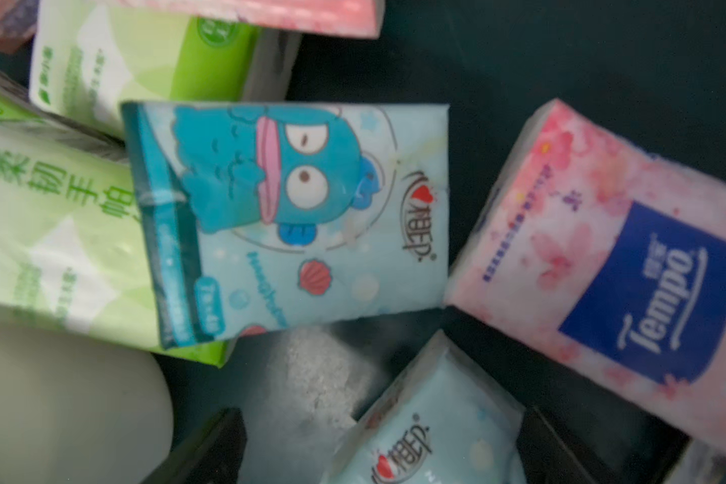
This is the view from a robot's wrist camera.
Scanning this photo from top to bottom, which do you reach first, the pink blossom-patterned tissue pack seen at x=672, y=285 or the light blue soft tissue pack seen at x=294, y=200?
the light blue soft tissue pack

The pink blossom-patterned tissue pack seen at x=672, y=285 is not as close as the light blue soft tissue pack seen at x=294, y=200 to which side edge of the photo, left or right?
left

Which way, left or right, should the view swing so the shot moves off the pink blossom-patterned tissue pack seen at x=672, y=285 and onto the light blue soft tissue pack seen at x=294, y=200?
left

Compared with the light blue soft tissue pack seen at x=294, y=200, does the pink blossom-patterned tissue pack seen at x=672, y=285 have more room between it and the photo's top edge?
yes

